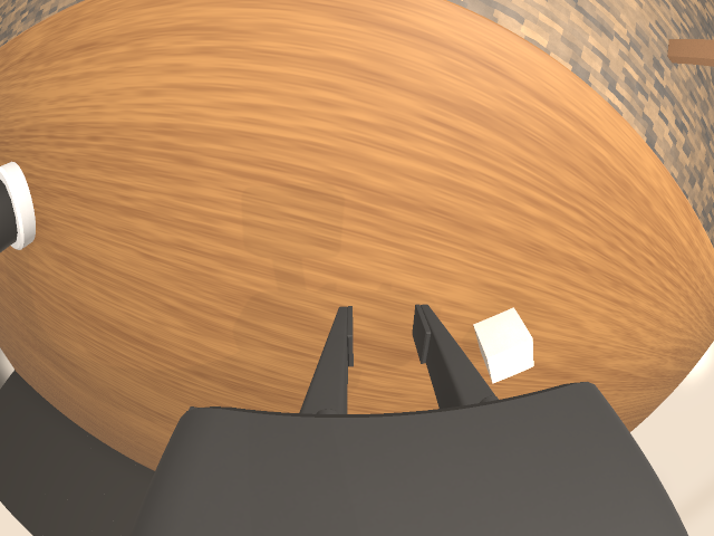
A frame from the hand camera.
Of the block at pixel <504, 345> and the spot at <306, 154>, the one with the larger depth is the block at pixel <504, 345>.
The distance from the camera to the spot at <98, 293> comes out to 0.170m.
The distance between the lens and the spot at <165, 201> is 0.131m.
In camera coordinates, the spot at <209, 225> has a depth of 0.139m.
